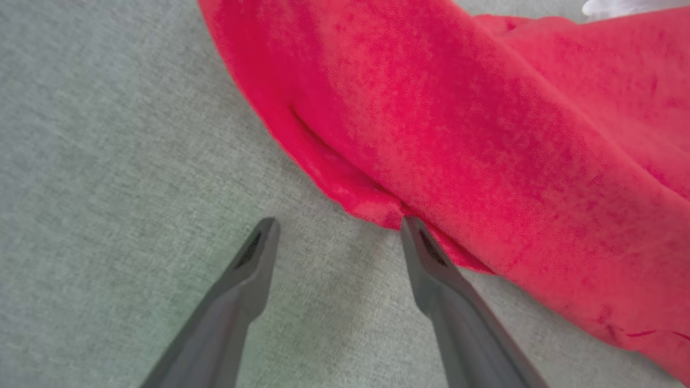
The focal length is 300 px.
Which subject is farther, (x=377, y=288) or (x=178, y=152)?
(x=377, y=288)

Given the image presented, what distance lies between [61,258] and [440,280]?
10.2 cm

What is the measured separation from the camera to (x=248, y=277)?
7.6 cm

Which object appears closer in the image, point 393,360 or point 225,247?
point 225,247

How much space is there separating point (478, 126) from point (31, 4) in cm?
14.2

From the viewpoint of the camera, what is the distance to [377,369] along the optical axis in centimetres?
11.8

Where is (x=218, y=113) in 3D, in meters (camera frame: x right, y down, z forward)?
(-0.040, -0.026, 0.093)

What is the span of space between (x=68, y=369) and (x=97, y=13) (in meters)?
0.101

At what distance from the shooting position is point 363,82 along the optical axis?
0.330 ft

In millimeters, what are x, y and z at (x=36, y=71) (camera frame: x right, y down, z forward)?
(-83, -33, 72)

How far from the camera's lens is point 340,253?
110 mm

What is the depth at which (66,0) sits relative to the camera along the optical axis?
76 millimetres

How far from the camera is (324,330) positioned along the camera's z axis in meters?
0.110

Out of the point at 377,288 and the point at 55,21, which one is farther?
the point at 377,288

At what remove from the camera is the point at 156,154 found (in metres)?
0.087

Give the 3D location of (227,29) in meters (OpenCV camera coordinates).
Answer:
(-0.037, -0.051, 0.090)

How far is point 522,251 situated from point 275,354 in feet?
0.339

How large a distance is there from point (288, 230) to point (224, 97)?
1.89 inches

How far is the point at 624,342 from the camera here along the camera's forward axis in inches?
5.94

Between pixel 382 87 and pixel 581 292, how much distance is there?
0.128 meters

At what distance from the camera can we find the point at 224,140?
3.70 inches
